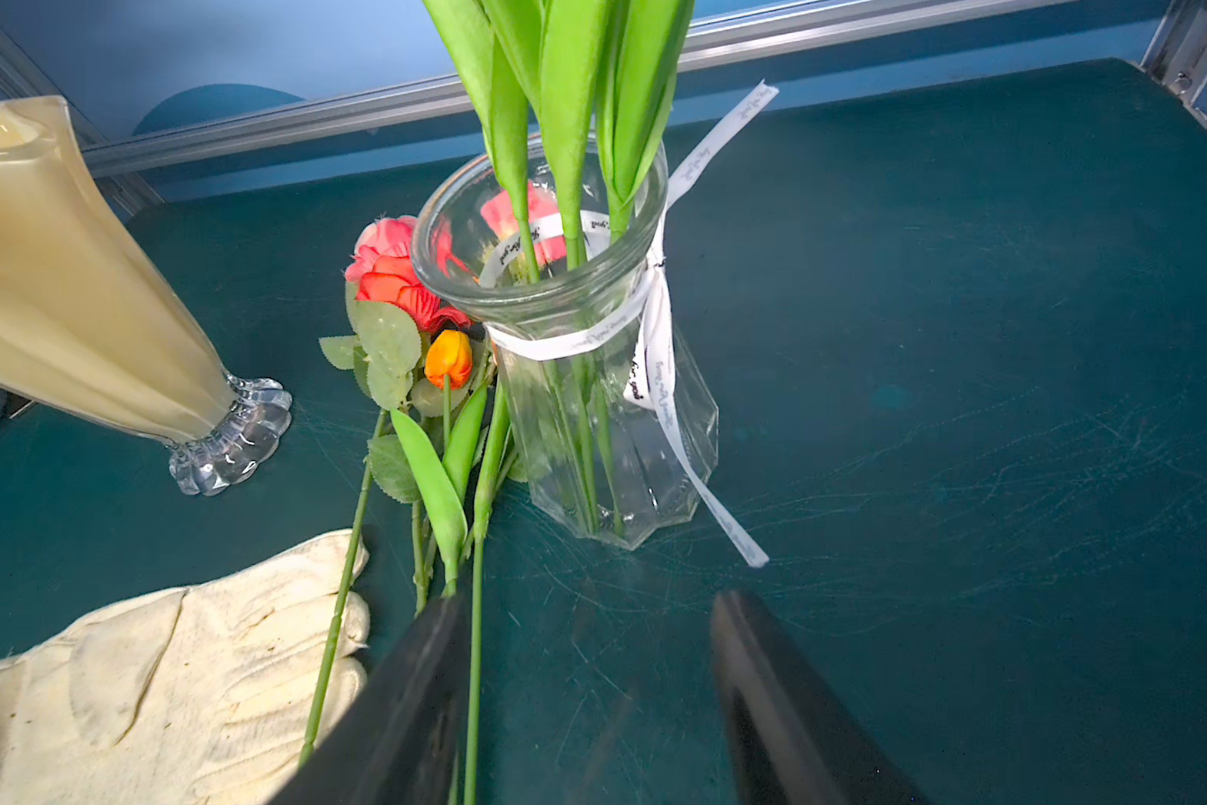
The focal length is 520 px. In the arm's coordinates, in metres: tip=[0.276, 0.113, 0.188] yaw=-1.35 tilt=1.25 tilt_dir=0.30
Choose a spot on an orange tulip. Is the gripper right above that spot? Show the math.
Orange tulip: at (448, 360)
Going straight down, the gripper lands at: (684, 774)
Offset right in the image ≈ -0.136 m
Offset up in the image ≈ 0.219 m
Image right, in the arm's axes = (cos(yaw), sin(yaw)) = (cos(-1.35), sin(-1.35)) = (0.219, -0.976)
Image up, in the arm's axes = (-sin(yaw), cos(yaw)) = (0.976, 0.219)
Move = offset right × image right + offset up × image up = -0.136 × (0.219, -0.976) + 0.219 × (0.976, 0.219) = (0.184, 0.181) m
New position = tip + move = (0.276, 0.113) + (0.184, 0.181) = (0.460, 0.294) m
Distance to move = √(0.184² + 0.181²) = 0.258 m
Lined up (within 0.02 m)? 0.258 ≥ 0.02, so no
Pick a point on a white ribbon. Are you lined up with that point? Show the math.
White ribbon: at (648, 302)
Going straight down, the gripper lands at: (684, 774)
Offset right in the image ≈ 0.017 m (measured in the arm's xy plane; from this camera angle, the point appears left of the landing spot)
Offset up in the image ≈ 0.119 m
Image right, in the arm's axes = (cos(yaw), sin(yaw)) = (cos(-1.35), sin(-1.35)) = (0.219, -0.976)
Image up, in the arm's axes = (-sin(yaw), cos(yaw)) = (0.976, 0.219)
Move = offset right × image right + offset up × image up = 0.017 × (0.219, -0.976) + 0.119 × (0.976, 0.219) = (0.120, 0.009) m
New position = tip + move = (0.276, 0.113) + (0.120, 0.009) = (0.396, 0.122) m
Distance to move = √(0.120² + 0.009²) = 0.120 m
Lined up (within 0.02 m)? 0.120 ≥ 0.02, so no
